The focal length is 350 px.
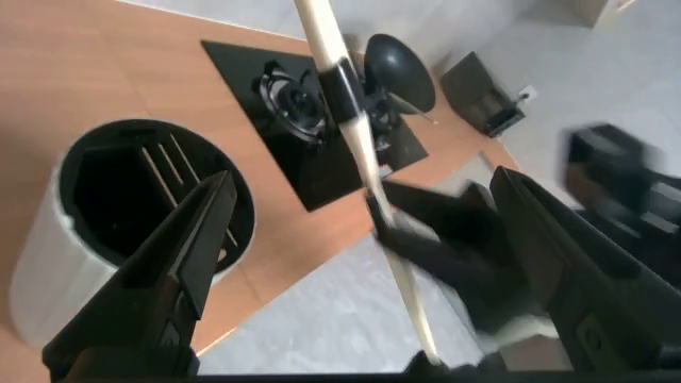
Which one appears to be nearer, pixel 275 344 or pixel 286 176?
pixel 286 176

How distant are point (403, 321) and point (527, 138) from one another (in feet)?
4.069

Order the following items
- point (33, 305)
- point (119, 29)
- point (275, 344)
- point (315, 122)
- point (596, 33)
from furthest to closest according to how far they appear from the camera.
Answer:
1. point (596, 33)
2. point (275, 344)
3. point (315, 122)
4. point (119, 29)
5. point (33, 305)

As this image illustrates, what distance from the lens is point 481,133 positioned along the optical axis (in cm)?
182.4

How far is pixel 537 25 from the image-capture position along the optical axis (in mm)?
1748

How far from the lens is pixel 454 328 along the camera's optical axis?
6.882ft

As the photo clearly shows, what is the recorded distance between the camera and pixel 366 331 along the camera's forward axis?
174.5cm

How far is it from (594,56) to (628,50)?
129 mm

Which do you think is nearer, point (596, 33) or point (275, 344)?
point (275, 344)

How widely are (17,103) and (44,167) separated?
8.7 cm

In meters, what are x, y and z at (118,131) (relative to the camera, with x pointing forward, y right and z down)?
(0.243, -0.157, -0.044)

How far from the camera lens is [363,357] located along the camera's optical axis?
1.652m

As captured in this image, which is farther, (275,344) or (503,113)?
(503,113)

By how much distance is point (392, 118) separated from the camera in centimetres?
108.5

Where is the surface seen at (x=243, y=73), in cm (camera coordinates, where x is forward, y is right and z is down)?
(72.1, -20.1, -25.1)

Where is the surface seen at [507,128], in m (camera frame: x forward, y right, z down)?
(1.805, 0.884, -0.344)

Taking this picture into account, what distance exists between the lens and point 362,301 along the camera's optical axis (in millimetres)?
1817

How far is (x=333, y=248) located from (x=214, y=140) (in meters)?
0.288

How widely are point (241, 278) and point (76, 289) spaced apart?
275mm

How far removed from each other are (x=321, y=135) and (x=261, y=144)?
185 millimetres

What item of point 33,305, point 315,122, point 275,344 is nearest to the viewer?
point 33,305

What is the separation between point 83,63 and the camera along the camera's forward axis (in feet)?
1.557

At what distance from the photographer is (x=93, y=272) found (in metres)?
0.201
